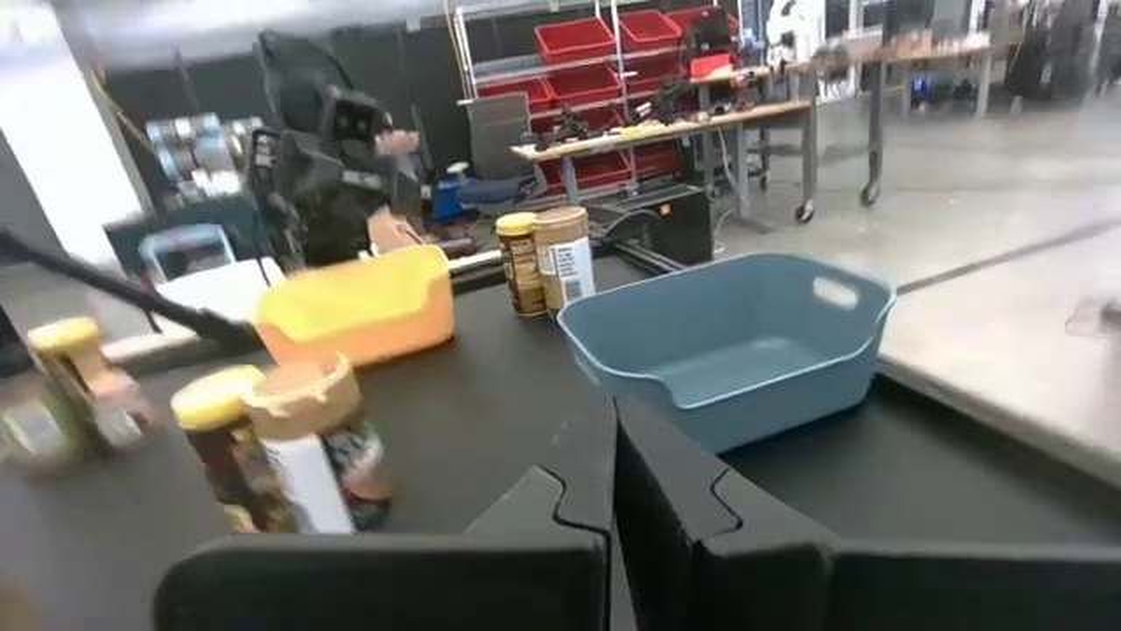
* **the yellow lid at [207, 405] measured width:** 4.6 centimeters
* **depth to the yellow-lidded spice jar at [515, 225]:** 61.3 centimeters
